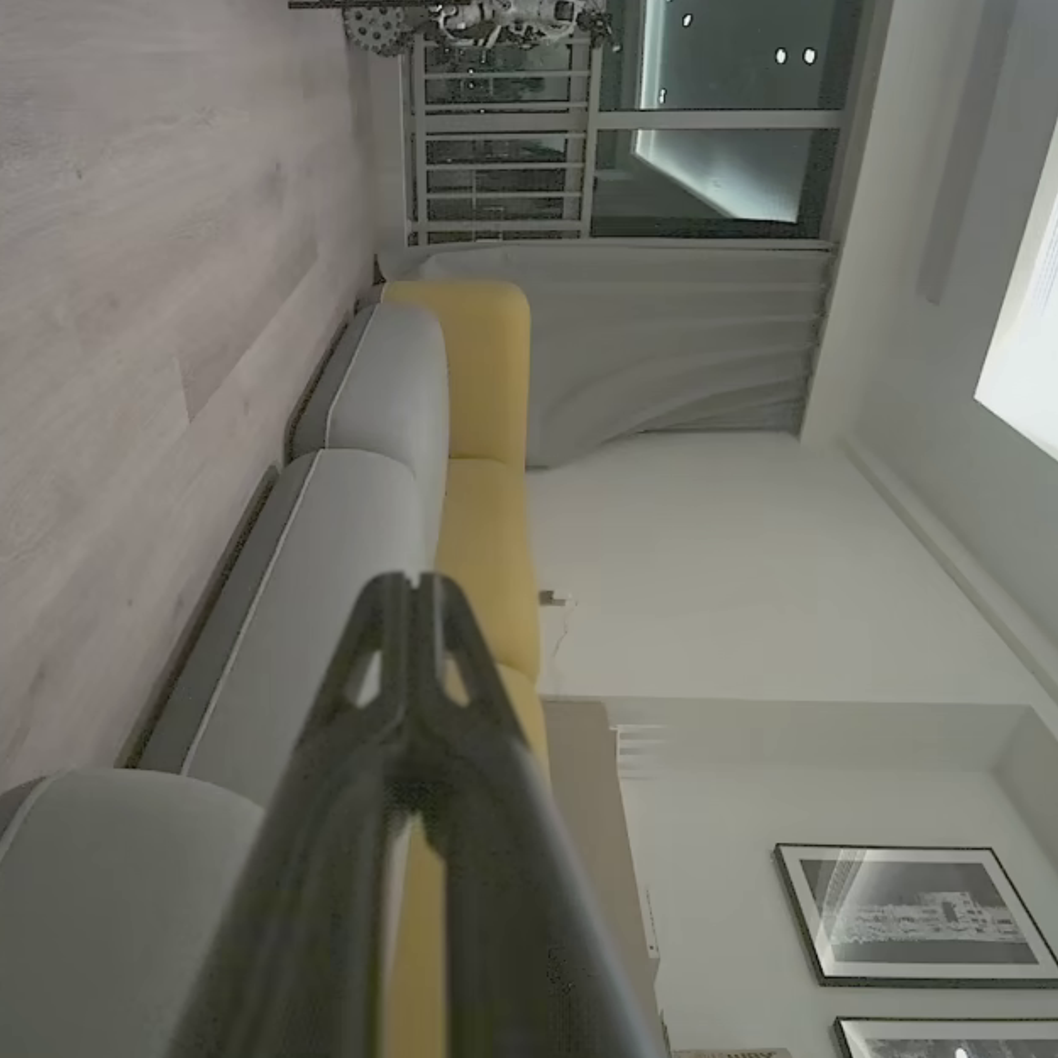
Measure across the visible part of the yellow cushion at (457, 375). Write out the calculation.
True size ≈ 64.2 cm
Endpoints: (457, 281), (457, 456)
Apparent size = 456 − 281 = 175 px
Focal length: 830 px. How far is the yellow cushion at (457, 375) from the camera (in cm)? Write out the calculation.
Distance from the camera = focal length × true size / apparent size = 830 × 64.2 / 175 = 304.5 cm
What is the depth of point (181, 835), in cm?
67.6
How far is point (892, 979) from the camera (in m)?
2.037
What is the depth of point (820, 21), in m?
3.613
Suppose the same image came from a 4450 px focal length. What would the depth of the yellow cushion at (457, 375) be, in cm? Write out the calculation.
Distance from the camera = focal length × true size / apparent size = 4450 × 64.2 / 175 = 1632.5 cm
